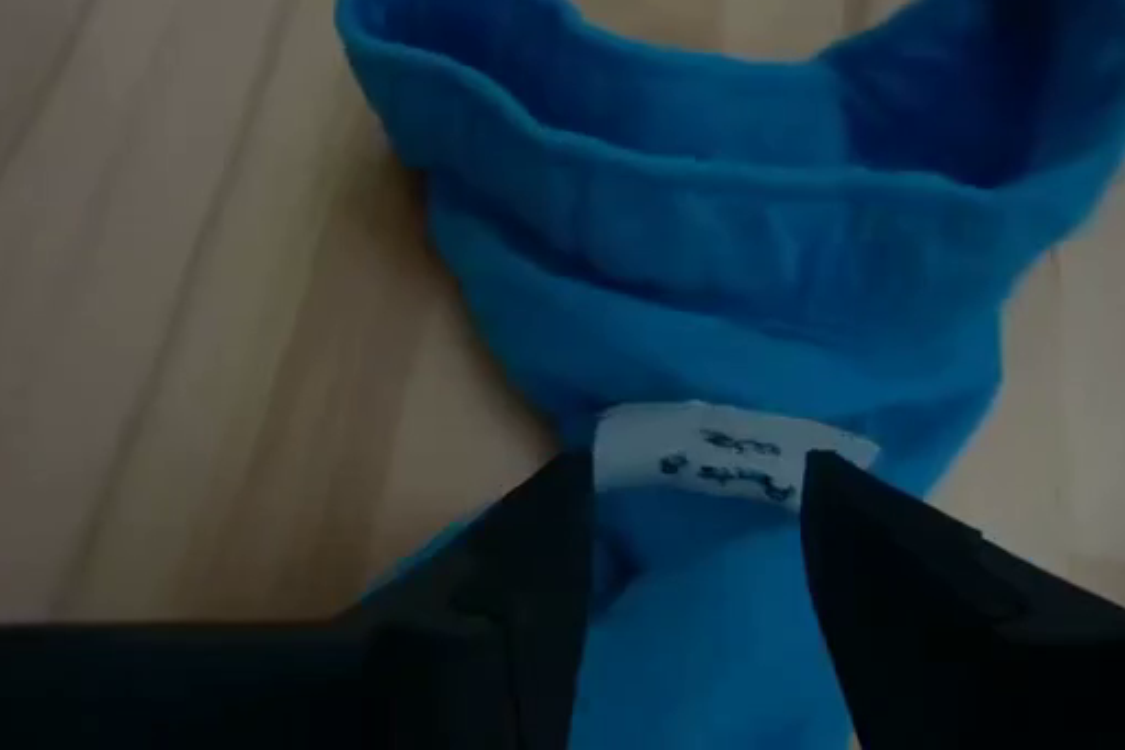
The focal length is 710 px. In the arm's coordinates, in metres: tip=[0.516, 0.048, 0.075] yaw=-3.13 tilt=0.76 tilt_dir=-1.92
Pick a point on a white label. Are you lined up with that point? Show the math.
White label: pixel (731, 455)
Spot straight below the gripper: (626, 523)
Offset right in the image ≈ 0.017 m
Offset up in the image ≈ 0.013 m
Image right, in the arm's axes = (cos(yaw), sin(yaw)) = (cos(-3.13), sin(-3.13)) = (-1.000, -0.012)
Image up, in the arm's axes = (-sin(yaw), cos(yaw)) = (0.012, -1.000)
Move = offset right × image right + offset up × image up = 0.017 × (-1.000, -0.012) + 0.013 × (0.012, -1.000) = (-0.017, -0.013) m
New position = tip + move = (0.516, 0.048) + (-0.017, -0.013) = (0.499, 0.035) m
Length of the move = √((-0.017)² + (-0.013)²) = 0.021 m
Lined up (within 0.02 m)? 0.021 ≥ 0.02, so no
